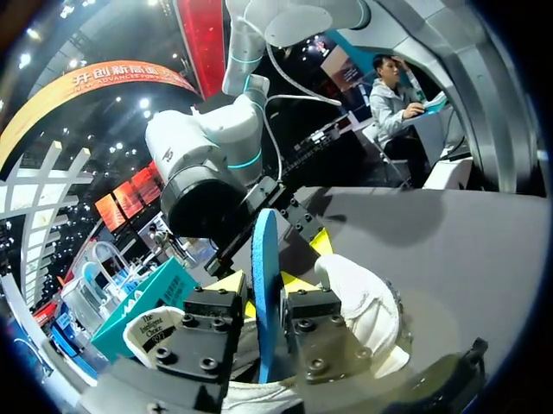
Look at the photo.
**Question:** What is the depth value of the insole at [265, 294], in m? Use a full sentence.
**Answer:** The camera is separated from the insole at [265, 294] by 0.090 meters.

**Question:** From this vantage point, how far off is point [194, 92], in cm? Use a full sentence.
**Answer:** Point [194, 92] lies at roughly 450.4 centimeters from the camera.

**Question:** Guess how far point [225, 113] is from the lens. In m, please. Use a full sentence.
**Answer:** The estimated depth of point [225, 113] from the camera is 0.307 meters.

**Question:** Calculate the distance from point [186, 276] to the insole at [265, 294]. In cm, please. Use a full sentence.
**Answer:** The straight-line distance between point [186, 276] and the insole at [265, 294] is 59.7 centimeters.

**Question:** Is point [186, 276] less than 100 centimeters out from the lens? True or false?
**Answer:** true

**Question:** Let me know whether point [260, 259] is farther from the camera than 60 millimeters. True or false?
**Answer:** true

